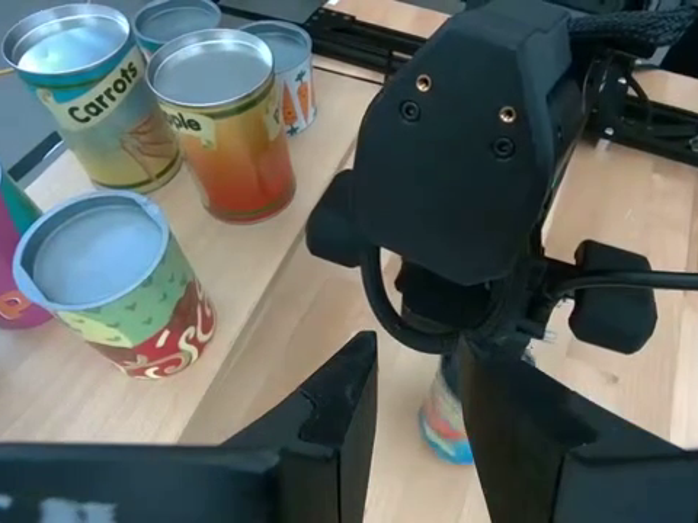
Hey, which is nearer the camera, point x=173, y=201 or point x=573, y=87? point x=573, y=87
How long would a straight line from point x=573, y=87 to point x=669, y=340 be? 0.380 meters
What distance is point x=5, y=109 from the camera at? 1.937 meters
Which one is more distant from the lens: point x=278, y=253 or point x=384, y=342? point x=384, y=342
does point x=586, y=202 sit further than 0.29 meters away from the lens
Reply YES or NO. YES
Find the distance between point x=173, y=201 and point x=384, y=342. 0.215 meters
